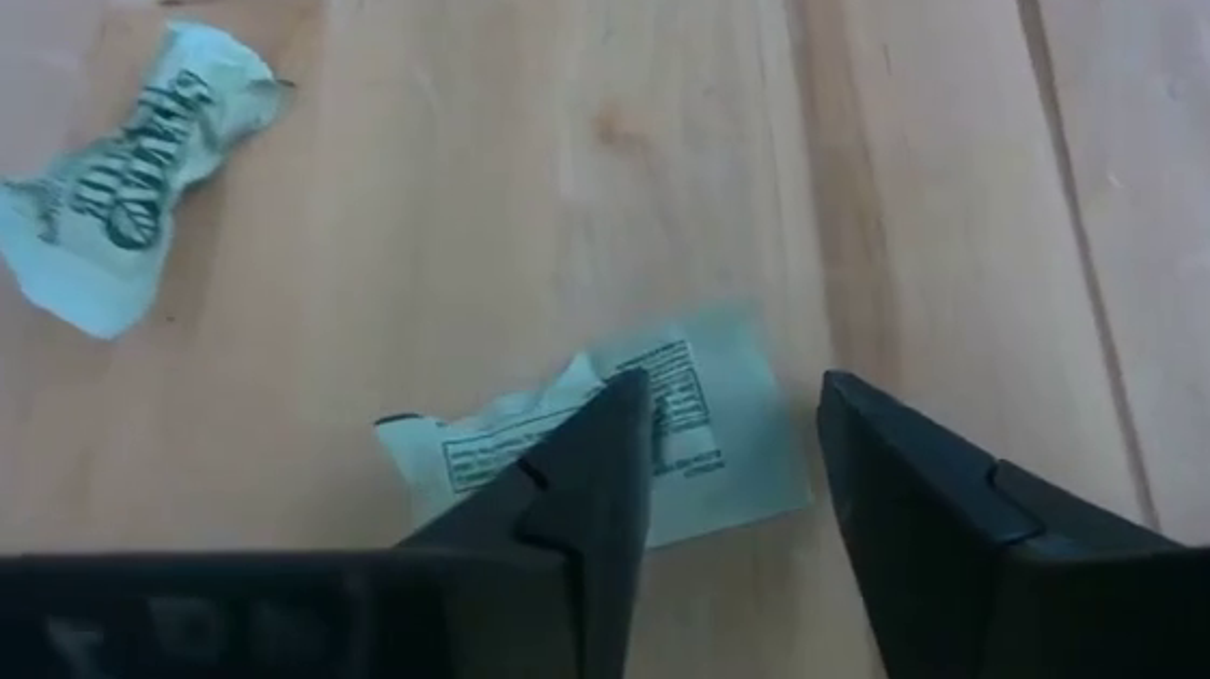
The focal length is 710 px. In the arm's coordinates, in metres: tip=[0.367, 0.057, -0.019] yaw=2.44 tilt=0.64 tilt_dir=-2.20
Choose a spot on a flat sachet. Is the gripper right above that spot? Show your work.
Flat sachet: pixel (702, 425)
Where the gripper would land: (751, 409)
Offset right in the picture ≈ -0.007 m
Offset up in the picture ≈ -0.002 m
Picture right, in the arm's axes = (cos(yaw), sin(yaw)) = (cos(2.44), sin(2.44)) = (-0.764, 0.645)
Picture up, in the arm's axes = (-sin(yaw), cos(yaw)) = (-0.645, -0.764)
Move = offset right · picture right + offset up · picture up = -0.007 · (-0.764, 0.645) + (-0.002) · (-0.645, -0.764) = (0.007, -0.003) m
Goal = tip + move = (0.367, 0.057) + (0.007, -0.003) = (0.374, 0.054) m
Length of the move = √(0.007² + (-0.003)²) = 0.008 m
Lined up (within 0.02 m)? 0.008 < 0.02, so yes
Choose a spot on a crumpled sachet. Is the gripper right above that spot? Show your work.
Crumpled sachet: pixel (132, 179)
Where the gripper would land: (751, 409)
Offset right in the picture ≈ -0.097 m
Offset up in the picture ≈ 0.034 m
Picture right, in the arm's axes = (cos(yaw), sin(yaw)) = (cos(2.44), sin(2.44)) = (-0.764, 0.645)
Picture up, in the arm's axes = (-sin(yaw), cos(yaw)) = (-0.645, -0.764)
Move = offset right · picture right + offset up · picture up = -0.097 · (-0.764, 0.645) + 0.034 · (-0.645, -0.764) = (0.052, -0.089) m
Goal = tip + move = (0.367, 0.057) + (0.052, -0.089) = (0.419, -0.032) m
Length of the move = √(0.052² + (-0.089)²) = 0.103 m
Lined up (within 0.02 m)? 0.103 ≥ 0.02, so no
